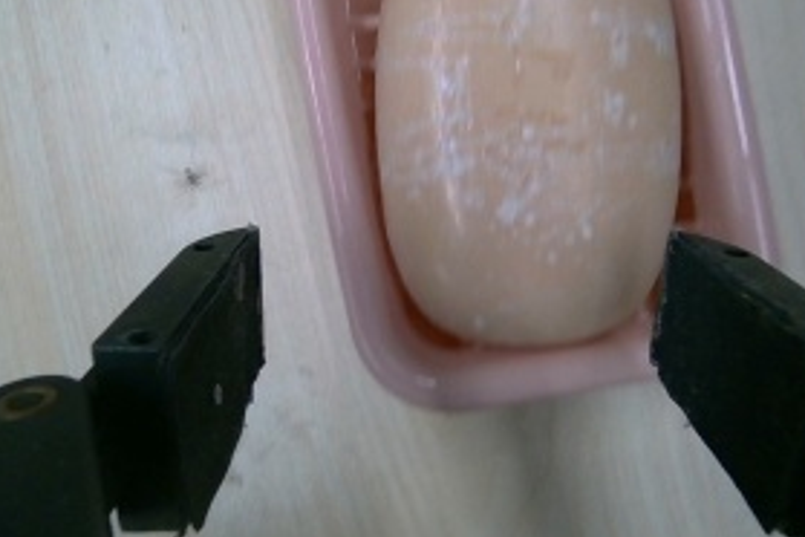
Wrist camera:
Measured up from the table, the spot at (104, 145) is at 0.0 inches.
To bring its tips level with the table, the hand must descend 1.8 inches.
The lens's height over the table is 6.3 inches.
